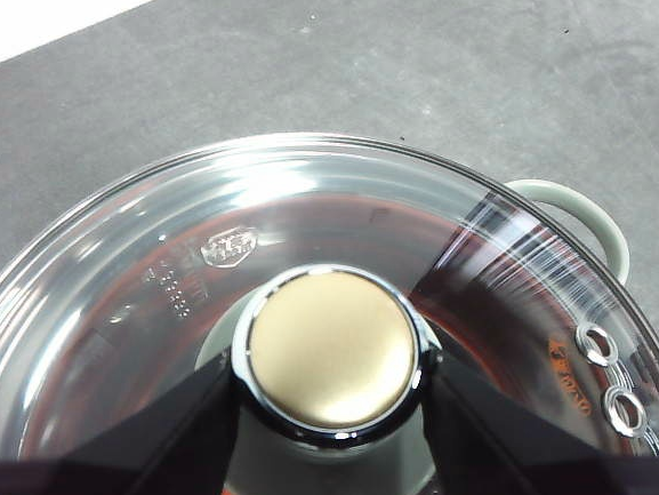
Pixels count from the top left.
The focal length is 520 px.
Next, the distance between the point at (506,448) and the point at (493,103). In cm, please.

Going straight from the point at (506,448) to the point at (493,103) covers 42.4 cm.

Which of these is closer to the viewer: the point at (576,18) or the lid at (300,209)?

Between the point at (576,18) and the lid at (300,209), the lens is nearest to the lid at (300,209).

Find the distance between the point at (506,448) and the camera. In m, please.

In this image, the depth of the point at (506,448) is roughly 0.081 m.

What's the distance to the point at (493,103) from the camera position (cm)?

The depth of the point at (493,103) is 45.7 cm.

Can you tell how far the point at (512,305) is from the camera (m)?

Looking through the camera, the point at (512,305) is about 0.205 m away.

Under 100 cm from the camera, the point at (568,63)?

Yes

